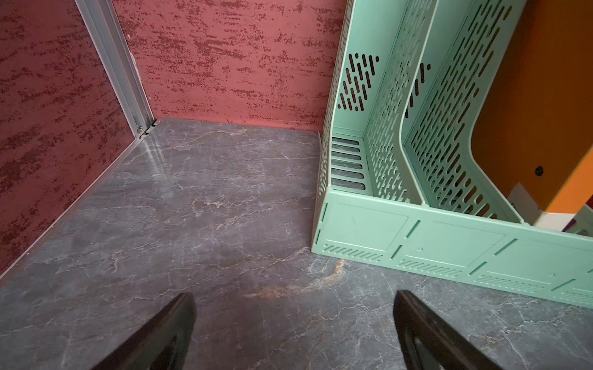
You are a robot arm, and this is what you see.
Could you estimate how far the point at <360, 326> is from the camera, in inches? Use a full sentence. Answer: The point at <360, 326> is at a depth of 7.3 inches.
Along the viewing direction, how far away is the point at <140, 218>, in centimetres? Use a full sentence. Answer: The distance between the lens and the point at <140, 218> is 24.2 centimetres.
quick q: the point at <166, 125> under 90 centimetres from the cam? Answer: Yes
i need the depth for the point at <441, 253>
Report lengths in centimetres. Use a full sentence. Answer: From where the picture was taken, the point at <441, 253> is about 19.9 centimetres away.
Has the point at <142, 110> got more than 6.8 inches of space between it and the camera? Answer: Yes
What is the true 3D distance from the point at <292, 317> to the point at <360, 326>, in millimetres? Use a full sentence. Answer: The Euclidean distance from the point at <292, 317> to the point at <360, 326> measures 60 millimetres.
